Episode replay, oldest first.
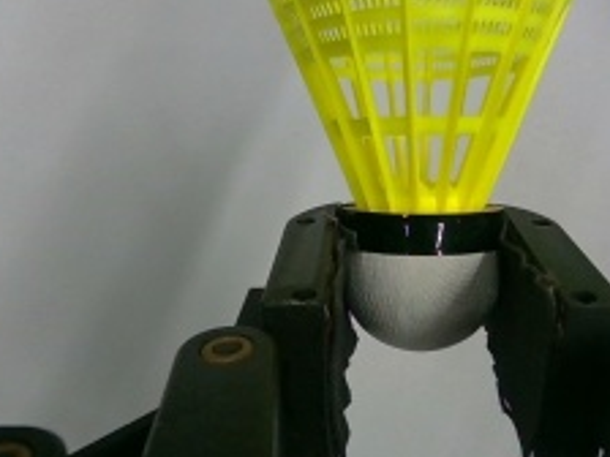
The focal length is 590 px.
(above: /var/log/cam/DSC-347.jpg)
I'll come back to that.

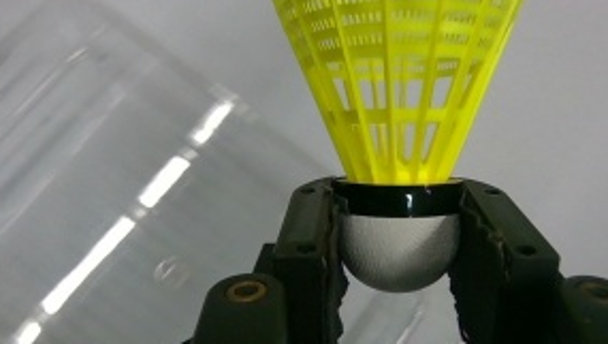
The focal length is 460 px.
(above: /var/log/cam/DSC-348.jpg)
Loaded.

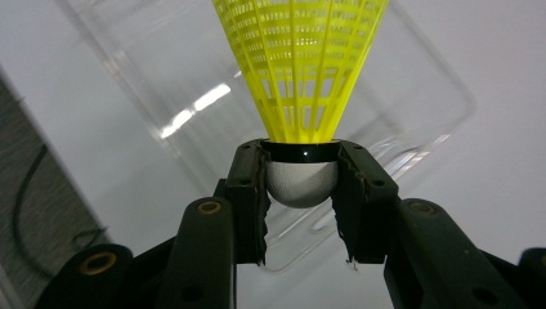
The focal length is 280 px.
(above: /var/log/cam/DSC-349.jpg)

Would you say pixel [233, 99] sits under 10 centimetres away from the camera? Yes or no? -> No
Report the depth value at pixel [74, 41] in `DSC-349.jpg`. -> Seen from the camera, pixel [74, 41] in `DSC-349.jpg` lies at a depth of 22.9 centimetres.
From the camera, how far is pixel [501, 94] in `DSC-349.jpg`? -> Pixel [501, 94] in `DSC-349.jpg` lies at roughly 25.3 centimetres from the camera.
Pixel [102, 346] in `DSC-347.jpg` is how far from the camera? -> The range from the camera to pixel [102, 346] in `DSC-347.jpg` is 23.7 centimetres.
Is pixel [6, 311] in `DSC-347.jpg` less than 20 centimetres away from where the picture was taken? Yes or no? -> No
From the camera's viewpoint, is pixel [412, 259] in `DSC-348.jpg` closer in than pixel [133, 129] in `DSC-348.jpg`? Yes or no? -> Yes
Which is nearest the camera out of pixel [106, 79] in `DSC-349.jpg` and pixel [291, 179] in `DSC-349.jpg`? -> From the camera's viewpoint, the closer of pixel [106, 79] in `DSC-349.jpg` and pixel [291, 179] in `DSC-349.jpg` is pixel [291, 179] in `DSC-349.jpg`.
